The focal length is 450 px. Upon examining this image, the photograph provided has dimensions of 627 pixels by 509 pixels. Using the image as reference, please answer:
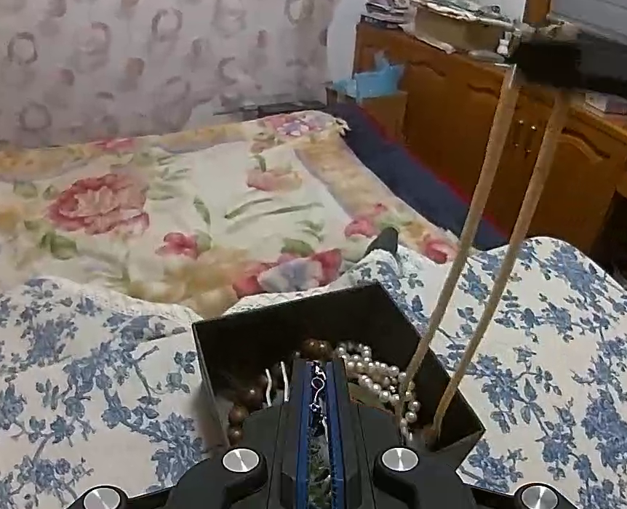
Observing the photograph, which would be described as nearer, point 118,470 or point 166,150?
point 118,470

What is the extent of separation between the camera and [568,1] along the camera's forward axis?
57.86 inches

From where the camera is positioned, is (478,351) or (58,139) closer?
(478,351)

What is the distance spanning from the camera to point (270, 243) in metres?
0.896

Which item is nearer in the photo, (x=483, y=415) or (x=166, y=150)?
(x=483, y=415)

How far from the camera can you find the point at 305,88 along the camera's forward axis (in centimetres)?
212.3

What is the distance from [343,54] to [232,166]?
133.5 cm

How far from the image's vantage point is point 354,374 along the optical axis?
28.1cm

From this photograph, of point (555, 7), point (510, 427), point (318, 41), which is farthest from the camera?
point (318, 41)

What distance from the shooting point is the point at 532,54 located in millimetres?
108

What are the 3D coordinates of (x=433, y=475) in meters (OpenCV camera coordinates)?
(0.022, 0.041, 0.074)

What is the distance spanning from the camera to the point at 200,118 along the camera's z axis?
2.031 metres

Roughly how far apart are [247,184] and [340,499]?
105.7 centimetres

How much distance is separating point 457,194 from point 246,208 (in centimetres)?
53.5

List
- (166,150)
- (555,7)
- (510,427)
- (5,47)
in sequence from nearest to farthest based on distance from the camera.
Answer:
1. (510,427)
2. (166,150)
3. (5,47)
4. (555,7)

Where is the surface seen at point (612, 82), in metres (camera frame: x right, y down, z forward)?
(0.076, -0.044, 0.089)

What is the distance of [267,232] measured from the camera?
3.056ft

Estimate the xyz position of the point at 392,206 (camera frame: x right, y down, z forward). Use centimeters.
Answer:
(18.7, -11.5, 104.7)

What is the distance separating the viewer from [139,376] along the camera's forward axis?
289 millimetres

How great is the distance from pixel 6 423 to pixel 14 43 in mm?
1851

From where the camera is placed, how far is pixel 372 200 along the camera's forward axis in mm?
1061

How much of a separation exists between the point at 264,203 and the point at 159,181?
0.293 metres

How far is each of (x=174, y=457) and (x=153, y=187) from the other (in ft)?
3.006
